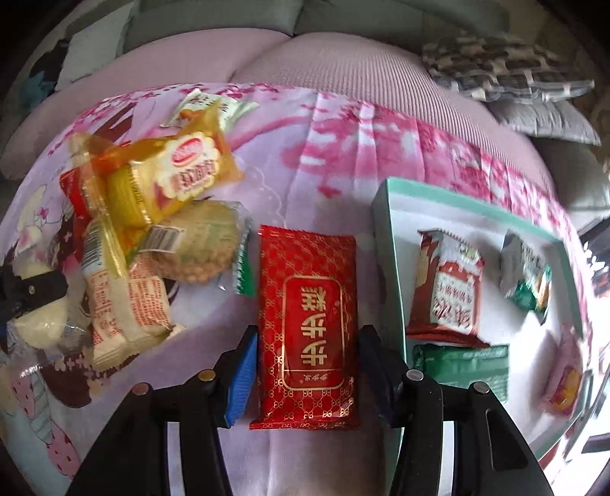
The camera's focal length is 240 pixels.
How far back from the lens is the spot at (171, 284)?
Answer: around 12.4 centimetres
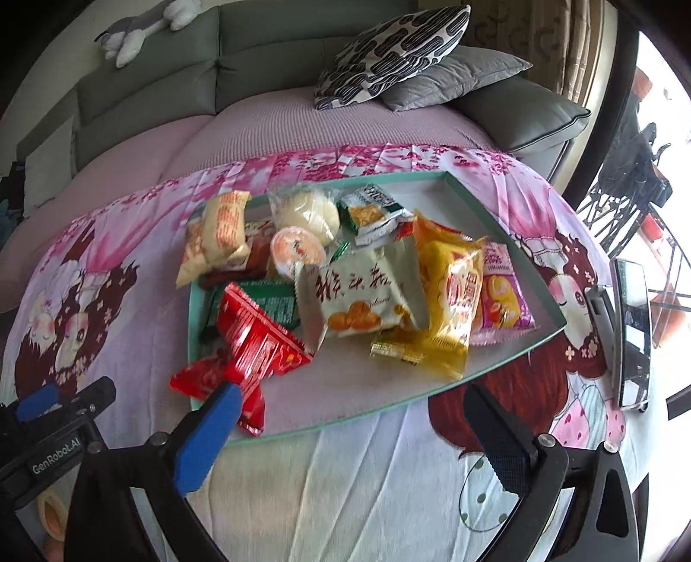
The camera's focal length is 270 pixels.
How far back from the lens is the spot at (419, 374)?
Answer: around 17.8 centimetres
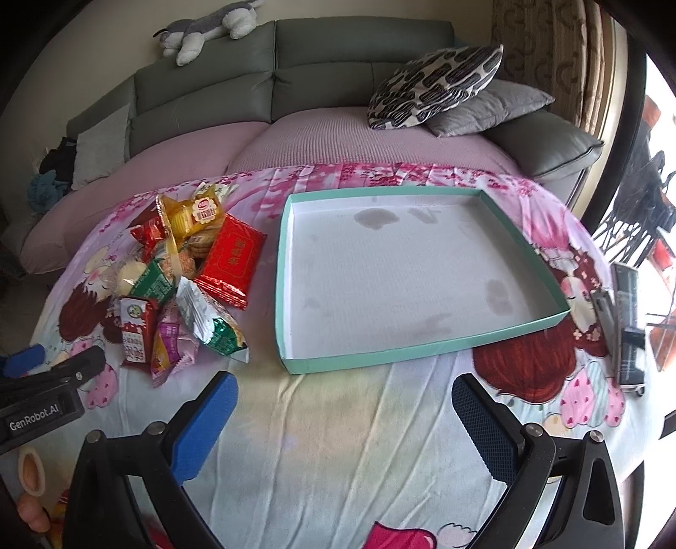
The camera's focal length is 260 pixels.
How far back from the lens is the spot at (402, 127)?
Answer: around 52.0 centimetres
